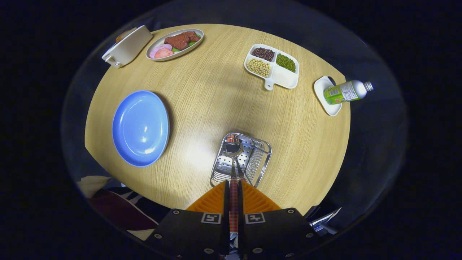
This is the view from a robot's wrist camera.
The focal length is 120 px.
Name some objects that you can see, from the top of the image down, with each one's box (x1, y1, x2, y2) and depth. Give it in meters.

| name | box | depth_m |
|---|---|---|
| white divided tray | [244, 44, 299, 91] | 0.262 |
| small white dish | [314, 76, 342, 116] | 0.283 |
| blue oval plate | [112, 91, 169, 167] | 0.235 |
| metal wire rack | [210, 133, 272, 187] | 0.262 |

